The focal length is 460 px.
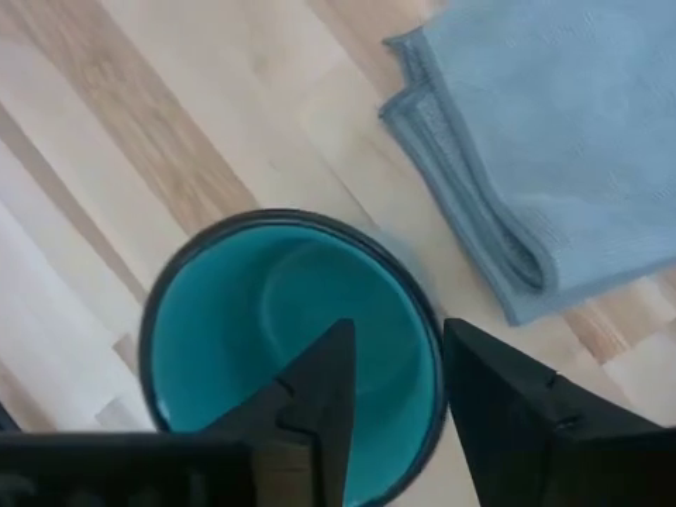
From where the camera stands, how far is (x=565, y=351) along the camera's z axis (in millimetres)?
225

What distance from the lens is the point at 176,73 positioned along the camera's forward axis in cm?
25.9

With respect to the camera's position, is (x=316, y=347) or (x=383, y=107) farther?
(x=383, y=107)

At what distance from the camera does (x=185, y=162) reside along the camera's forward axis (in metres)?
0.26

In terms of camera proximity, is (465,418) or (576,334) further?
(576,334)

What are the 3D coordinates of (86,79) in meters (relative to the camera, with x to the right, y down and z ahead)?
(-0.147, -0.102, 0.273)

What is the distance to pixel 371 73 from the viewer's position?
0.765 feet

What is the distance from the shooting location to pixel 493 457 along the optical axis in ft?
0.25

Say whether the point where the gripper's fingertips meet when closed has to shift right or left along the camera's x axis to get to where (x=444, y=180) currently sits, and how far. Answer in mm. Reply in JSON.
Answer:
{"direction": "right", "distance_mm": 38}

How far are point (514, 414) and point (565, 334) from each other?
0.593 feet

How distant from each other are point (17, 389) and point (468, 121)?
33.0 centimetres

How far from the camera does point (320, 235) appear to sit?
0.497ft

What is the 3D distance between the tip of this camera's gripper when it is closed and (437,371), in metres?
0.04

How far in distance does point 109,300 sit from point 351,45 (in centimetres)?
20.7

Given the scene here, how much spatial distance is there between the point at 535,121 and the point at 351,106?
0.09 metres

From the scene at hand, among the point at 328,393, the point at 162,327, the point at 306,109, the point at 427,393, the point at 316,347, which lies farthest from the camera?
the point at 306,109

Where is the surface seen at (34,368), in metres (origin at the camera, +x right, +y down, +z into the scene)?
(-0.199, 0.075, 0.306)

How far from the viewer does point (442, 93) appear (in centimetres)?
21.2

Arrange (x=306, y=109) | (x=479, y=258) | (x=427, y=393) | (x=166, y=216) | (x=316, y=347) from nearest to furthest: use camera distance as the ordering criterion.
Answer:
(x=316, y=347) < (x=427, y=393) < (x=479, y=258) < (x=306, y=109) < (x=166, y=216)

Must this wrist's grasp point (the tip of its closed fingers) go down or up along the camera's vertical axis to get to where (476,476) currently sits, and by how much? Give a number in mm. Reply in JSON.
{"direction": "down", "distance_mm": 21}

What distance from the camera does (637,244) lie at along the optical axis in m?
0.17

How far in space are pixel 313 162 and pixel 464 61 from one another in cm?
8.9

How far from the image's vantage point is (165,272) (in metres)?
0.17

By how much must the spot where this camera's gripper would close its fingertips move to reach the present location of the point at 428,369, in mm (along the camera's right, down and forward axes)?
(15, 19, 39)

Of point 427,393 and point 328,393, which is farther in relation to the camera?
point 427,393

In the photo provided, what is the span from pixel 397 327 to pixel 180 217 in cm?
13.9

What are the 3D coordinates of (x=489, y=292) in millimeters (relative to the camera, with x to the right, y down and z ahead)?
(77, 20, 230)
